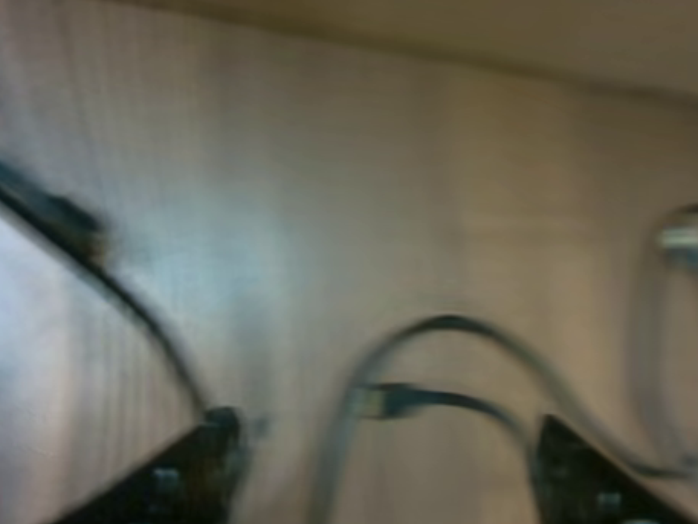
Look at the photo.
* **distance from camera to the surface at (141, 32):** 22.4 cm
* **the surface at (578, 144)–the surface at (475, 87) distance:** 8.0 cm
* **3D distance between the surface at (42, 107) and the surface at (342, 174):** 12.6 cm
* **depth reading for the surface at (42, 107):** 20.6 cm
* **camera range to the surface at (578, 144):** 30.3 cm
* **the surface at (475, 87) or the surface at (188, 200) in front:** the surface at (188, 200)
